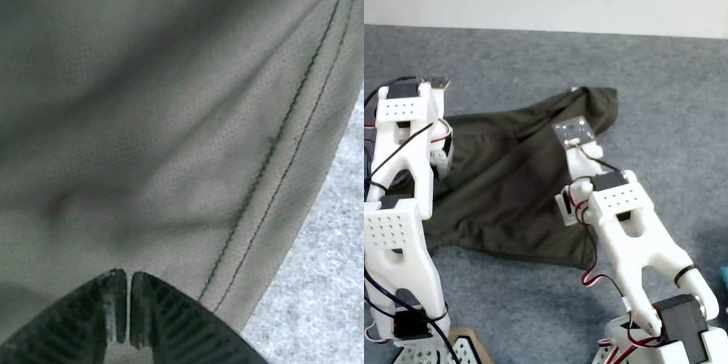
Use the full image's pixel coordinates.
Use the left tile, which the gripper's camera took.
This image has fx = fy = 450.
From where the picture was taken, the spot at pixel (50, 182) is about 14 cm away.
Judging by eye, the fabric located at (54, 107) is 14 cm from the camera.
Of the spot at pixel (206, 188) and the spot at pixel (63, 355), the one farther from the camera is the spot at pixel (206, 188).
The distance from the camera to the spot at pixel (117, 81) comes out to 14 cm.
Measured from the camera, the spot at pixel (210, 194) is 15 cm away.
